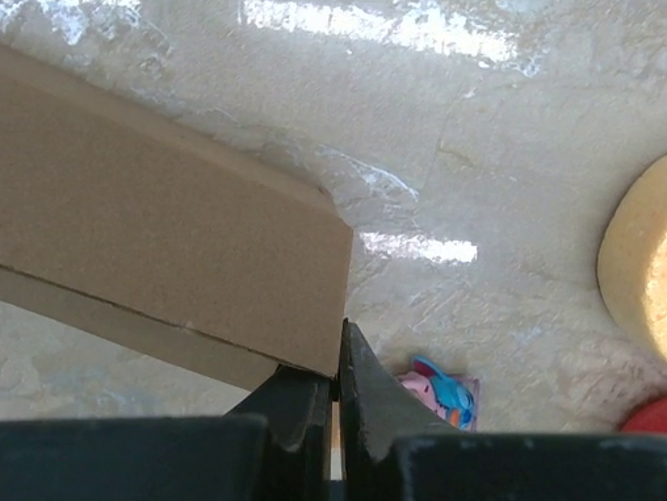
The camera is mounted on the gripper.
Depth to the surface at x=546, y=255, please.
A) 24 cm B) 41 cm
A
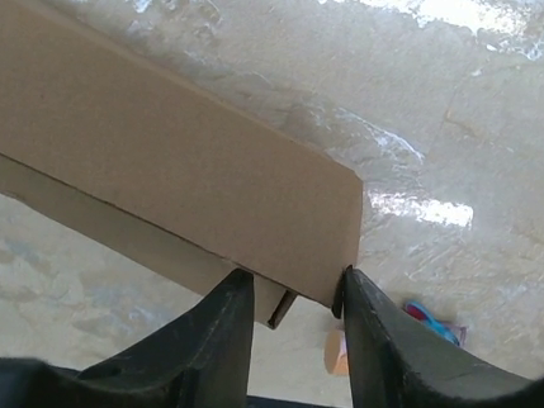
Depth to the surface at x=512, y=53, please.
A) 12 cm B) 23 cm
B
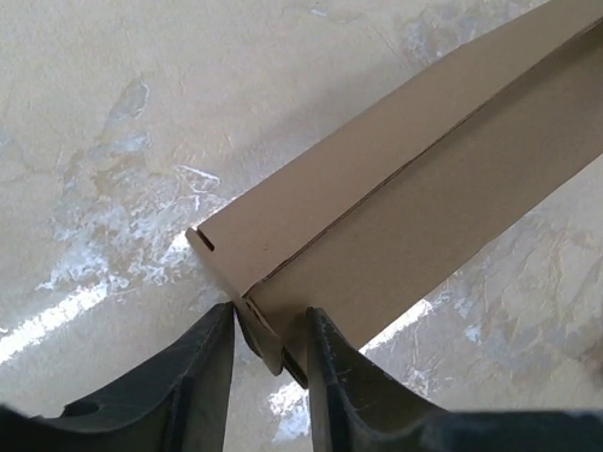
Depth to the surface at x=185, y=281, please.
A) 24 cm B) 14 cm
A
